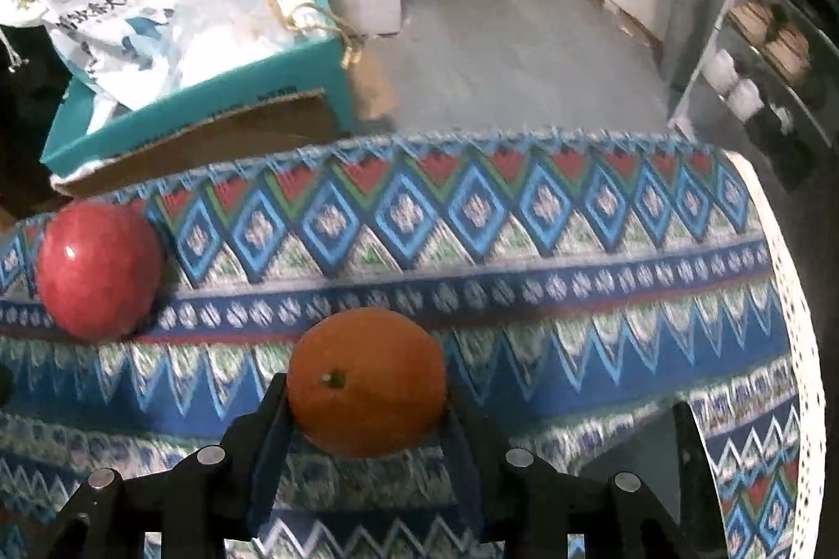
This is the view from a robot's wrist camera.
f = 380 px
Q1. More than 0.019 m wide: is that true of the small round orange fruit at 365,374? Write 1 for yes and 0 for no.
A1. 1

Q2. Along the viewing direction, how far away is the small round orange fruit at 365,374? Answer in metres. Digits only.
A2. 0.09

